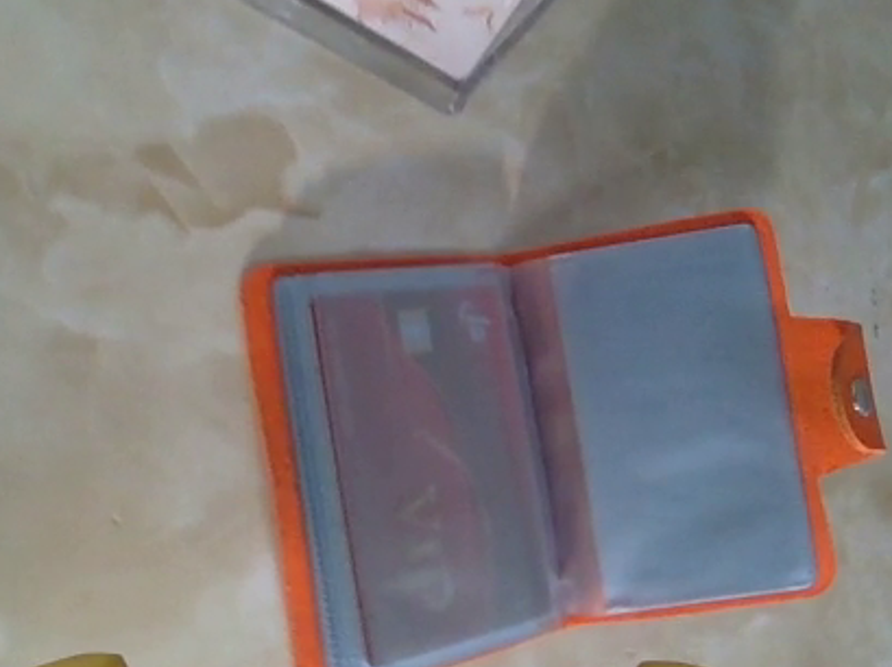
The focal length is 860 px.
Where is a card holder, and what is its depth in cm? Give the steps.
Position in the image: (526, 445)
Opposite edges: (273, 487), (871, 399)
Size in pixels = √((871 - 273)² + (487 - 399)²) = 604 px
Real size ≈ 14.7 cm
Depth = focal length × real size / size in pixels = 860 × 14.7 / 604 = 20.9 cm
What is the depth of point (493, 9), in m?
0.22
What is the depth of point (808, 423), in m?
0.22
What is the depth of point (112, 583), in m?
0.18
